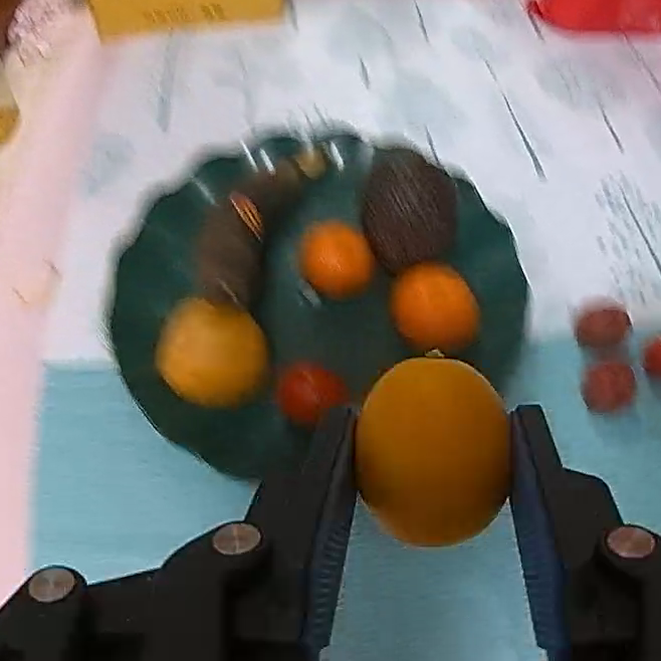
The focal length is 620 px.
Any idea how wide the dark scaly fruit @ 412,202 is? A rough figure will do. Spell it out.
five centimetres
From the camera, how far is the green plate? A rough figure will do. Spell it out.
thirty-four centimetres
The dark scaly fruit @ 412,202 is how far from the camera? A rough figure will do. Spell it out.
thirty-four centimetres
